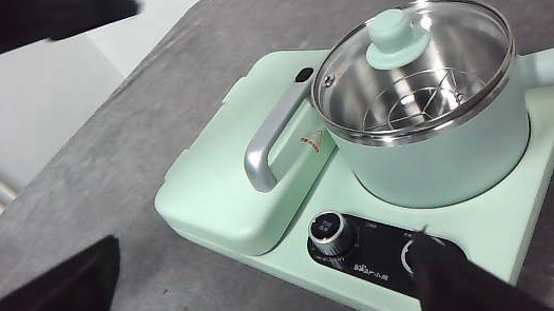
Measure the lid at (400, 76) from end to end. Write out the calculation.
Real size ≈ 14.9 cm
Edge pixels: (319, 110), (508, 31)
Size in the image = √((508 − 319)² + (110 − 31)²) = 205 px
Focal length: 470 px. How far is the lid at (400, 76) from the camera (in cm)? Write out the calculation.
Depth = focal length × real size / size in the image = 470 × 14.9 / 205 = 34.2 cm
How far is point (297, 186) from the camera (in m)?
0.440
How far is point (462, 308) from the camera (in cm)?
9.5
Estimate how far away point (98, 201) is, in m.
0.730
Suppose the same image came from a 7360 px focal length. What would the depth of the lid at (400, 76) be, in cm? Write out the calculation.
Depth = focal length × real size / size in the image = 7360 × 14.9 / 205 = 534.9 cm
